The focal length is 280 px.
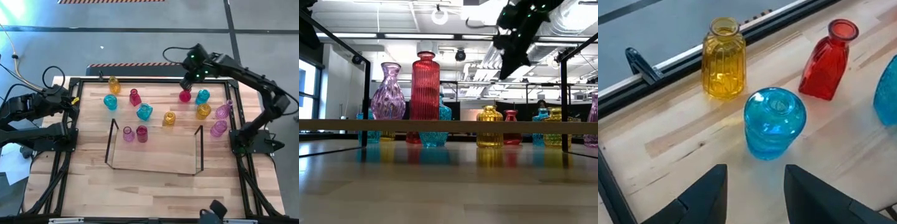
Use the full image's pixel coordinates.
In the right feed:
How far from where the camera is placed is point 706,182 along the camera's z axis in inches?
3.33

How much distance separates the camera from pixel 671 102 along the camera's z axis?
0.400 m

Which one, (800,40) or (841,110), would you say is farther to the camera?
(800,40)

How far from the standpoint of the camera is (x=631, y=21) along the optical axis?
5.596 feet

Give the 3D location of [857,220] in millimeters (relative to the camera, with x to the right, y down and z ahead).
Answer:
(25, 25, 63)

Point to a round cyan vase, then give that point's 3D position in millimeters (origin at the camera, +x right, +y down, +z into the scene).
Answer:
(774,122), at (29, 12, 295)

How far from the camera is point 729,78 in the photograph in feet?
1.246

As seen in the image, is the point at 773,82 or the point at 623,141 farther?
the point at 773,82

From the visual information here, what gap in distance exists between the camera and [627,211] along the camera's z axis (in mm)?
301

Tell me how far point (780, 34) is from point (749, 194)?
28.5cm

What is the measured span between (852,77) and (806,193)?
40.7 cm

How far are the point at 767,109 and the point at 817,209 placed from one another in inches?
8.95

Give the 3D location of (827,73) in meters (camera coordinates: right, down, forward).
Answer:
(0.107, -0.052, 0.385)

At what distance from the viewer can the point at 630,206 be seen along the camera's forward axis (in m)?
0.318

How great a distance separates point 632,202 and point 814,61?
0.973 ft

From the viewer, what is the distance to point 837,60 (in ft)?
1.213

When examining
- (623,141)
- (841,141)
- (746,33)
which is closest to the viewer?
(623,141)

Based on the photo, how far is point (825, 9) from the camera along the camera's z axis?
53.6 cm
